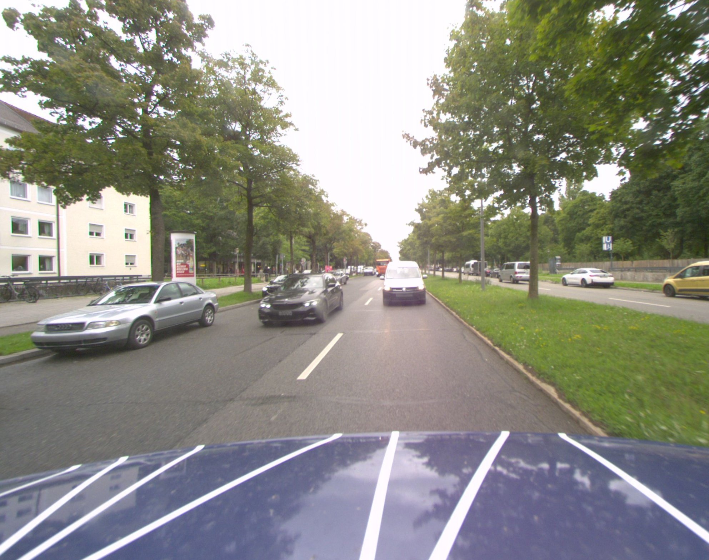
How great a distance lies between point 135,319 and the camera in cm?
761

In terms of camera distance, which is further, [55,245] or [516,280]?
[55,245]

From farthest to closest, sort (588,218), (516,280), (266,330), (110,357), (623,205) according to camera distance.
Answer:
(588,218)
(623,205)
(516,280)
(266,330)
(110,357)

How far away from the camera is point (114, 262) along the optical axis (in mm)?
37878

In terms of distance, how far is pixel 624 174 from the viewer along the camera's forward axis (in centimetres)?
451

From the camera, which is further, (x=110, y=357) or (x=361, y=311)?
(x=361, y=311)

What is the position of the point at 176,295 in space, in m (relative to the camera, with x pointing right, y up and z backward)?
(-4.52, -0.38, -9.21)

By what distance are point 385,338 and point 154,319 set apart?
528 centimetres

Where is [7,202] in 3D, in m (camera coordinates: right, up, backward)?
(-25.89, 5.94, -28.28)

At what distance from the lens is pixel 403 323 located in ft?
30.9

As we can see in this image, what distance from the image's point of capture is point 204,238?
49.9 meters

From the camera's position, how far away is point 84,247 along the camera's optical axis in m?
34.4

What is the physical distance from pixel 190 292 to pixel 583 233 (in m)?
69.7

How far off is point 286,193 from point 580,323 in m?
13.9

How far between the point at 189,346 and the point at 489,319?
24.2 ft

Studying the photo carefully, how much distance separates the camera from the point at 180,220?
46794 millimetres

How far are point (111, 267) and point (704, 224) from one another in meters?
73.2

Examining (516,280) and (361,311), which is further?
(516,280)

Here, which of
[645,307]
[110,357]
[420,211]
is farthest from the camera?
[420,211]

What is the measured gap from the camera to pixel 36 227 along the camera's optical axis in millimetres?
30328

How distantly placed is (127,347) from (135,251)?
3903 cm

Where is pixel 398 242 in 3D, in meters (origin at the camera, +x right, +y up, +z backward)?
(11.45, 9.29, -78.65)

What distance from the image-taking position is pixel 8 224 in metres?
28.4
